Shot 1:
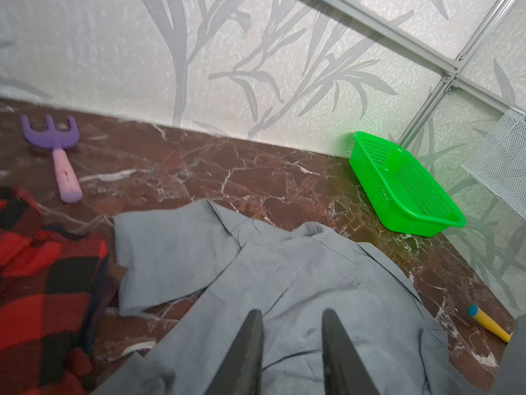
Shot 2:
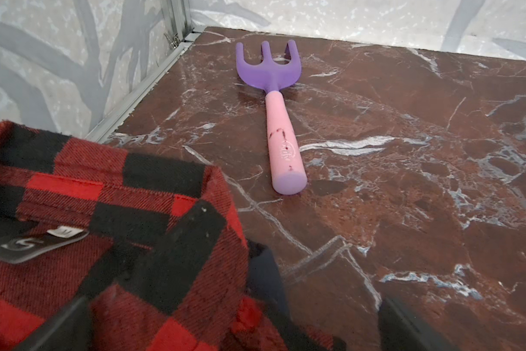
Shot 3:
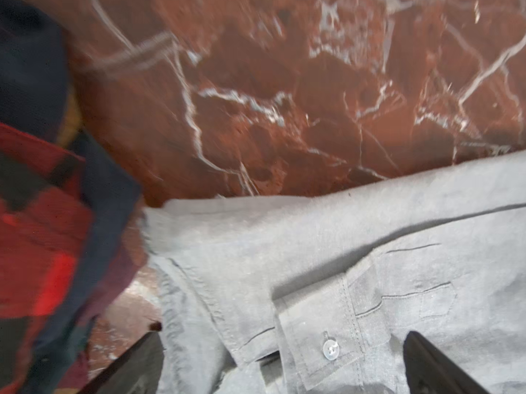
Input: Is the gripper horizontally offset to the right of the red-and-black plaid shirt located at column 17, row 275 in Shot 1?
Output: yes
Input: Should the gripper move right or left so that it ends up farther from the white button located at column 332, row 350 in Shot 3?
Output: left
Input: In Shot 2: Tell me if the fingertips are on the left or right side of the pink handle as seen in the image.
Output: left
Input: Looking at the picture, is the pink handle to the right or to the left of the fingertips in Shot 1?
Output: left
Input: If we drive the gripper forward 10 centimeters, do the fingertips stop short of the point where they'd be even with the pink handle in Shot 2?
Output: yes
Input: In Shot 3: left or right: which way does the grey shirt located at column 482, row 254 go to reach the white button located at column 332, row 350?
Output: left
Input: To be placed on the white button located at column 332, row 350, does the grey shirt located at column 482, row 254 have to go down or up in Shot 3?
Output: down
